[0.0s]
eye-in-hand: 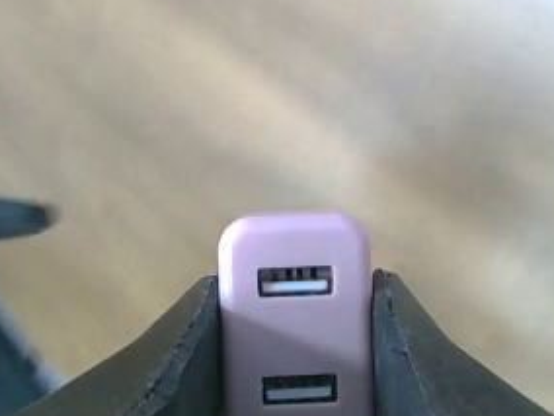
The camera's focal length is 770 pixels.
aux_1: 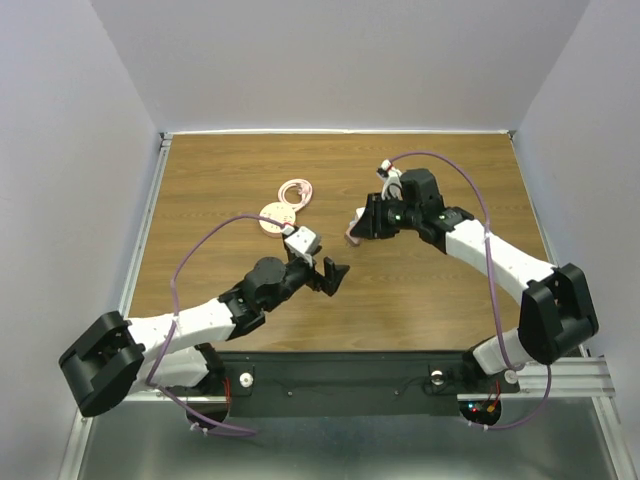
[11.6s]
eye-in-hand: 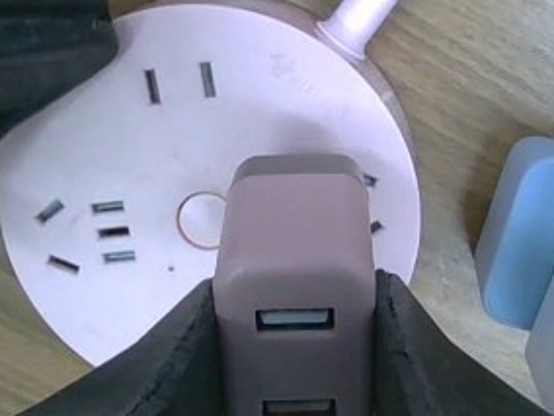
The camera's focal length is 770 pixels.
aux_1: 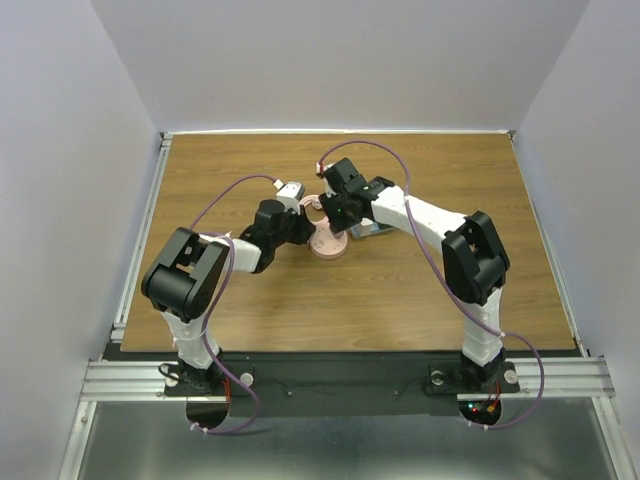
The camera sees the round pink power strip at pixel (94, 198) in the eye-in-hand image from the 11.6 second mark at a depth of 7.4 in.
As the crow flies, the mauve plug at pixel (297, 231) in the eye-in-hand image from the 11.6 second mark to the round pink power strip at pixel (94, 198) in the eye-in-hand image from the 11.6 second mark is 2.9 in.
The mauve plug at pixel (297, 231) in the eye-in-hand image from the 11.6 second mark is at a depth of 5.2 in.
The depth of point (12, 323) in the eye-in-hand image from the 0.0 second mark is 18.5 in.
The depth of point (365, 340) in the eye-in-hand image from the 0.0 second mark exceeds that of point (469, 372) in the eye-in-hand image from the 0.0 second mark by 1.1 in.
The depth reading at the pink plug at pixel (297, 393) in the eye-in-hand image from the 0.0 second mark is 3.5 in.
